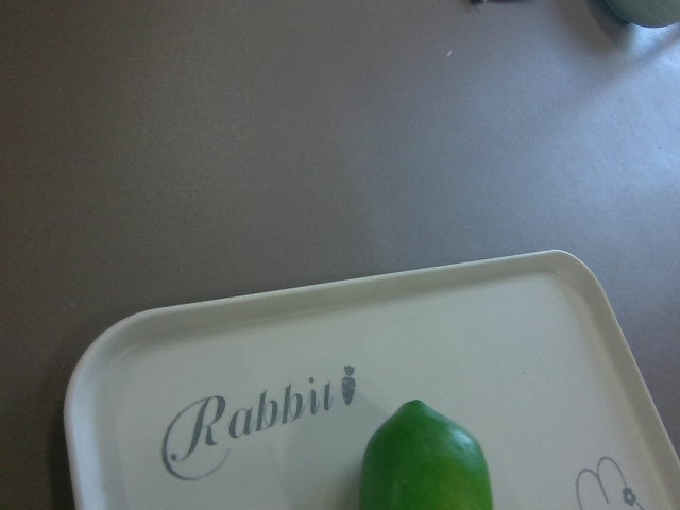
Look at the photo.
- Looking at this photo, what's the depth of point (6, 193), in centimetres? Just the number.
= 19.1
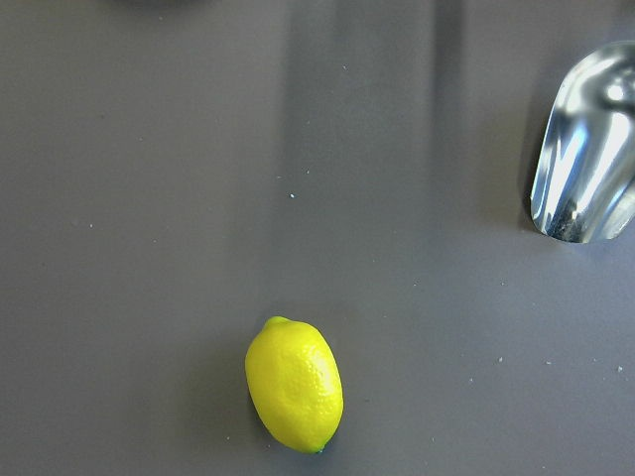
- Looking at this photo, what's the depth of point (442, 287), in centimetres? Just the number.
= 35.6
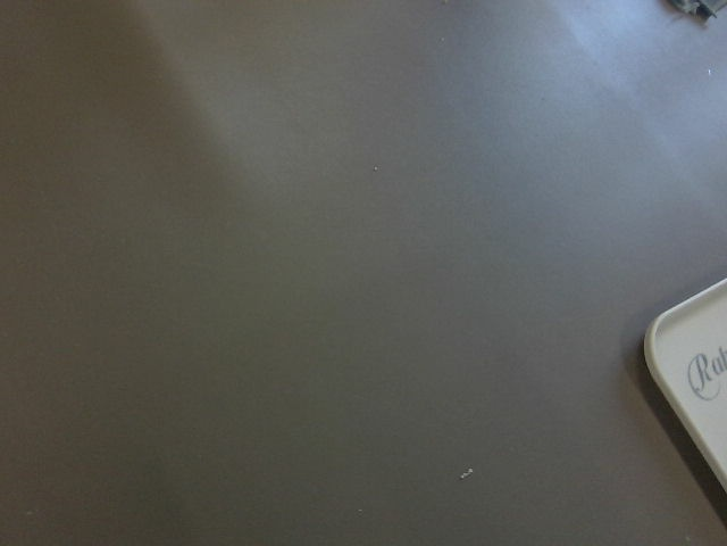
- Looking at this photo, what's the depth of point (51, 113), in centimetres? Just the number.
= 30.0
